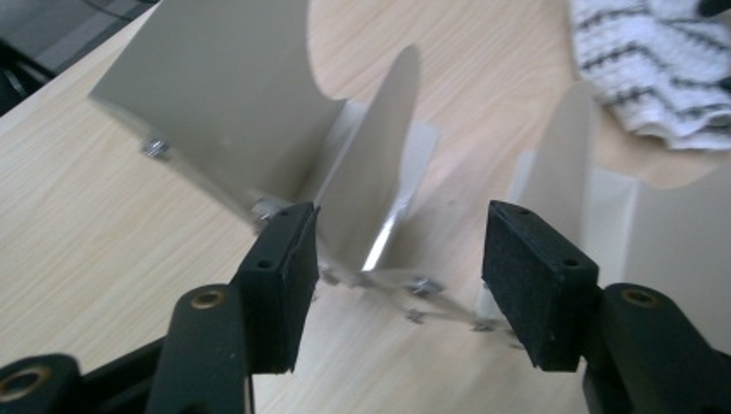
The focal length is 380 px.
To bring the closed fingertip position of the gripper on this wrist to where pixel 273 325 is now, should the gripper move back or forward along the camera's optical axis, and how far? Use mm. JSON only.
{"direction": "back", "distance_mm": 40}

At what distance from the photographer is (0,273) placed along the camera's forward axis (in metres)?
0.287

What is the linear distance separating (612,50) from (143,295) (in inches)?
15.49

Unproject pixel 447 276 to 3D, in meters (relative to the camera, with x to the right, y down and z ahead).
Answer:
(0.056, 0.048, 0.258)

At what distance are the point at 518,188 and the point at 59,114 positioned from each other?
1.329ft

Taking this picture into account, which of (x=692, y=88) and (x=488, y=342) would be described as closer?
(x=488, y=342)

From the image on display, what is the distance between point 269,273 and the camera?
2.81 inches

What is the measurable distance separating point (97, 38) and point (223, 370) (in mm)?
1562

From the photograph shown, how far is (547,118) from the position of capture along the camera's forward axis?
11.66 inches

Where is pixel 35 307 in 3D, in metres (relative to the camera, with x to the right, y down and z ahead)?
(-0.244, 0.074, 0.275)

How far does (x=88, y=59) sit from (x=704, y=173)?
1.760ft

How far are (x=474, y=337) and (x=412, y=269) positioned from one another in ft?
0.193

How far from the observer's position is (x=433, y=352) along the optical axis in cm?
24.1

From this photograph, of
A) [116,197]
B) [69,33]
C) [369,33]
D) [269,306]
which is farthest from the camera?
[69,33]

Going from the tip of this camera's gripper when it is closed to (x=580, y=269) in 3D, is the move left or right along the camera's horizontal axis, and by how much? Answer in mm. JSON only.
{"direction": "right", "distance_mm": 31}

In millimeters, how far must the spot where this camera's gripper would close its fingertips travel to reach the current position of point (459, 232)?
166

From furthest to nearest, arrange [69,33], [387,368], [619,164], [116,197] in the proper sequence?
[69,33] → [116,197] → [619,164] → [387,368]

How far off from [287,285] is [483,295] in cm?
20.4

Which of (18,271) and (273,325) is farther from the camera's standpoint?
(18,271)

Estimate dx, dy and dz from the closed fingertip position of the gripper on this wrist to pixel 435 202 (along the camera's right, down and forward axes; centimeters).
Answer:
(4.2, -1.1, 16.5)

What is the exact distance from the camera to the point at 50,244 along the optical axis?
0.293 metres

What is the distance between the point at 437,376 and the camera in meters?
0.236

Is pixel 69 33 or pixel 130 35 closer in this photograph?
pixel 130 35

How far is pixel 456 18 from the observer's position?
1.116ft

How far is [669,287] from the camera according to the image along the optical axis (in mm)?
243

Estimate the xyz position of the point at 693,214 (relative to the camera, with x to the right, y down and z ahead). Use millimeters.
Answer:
(229, 5, 259)

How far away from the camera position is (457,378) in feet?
0.770
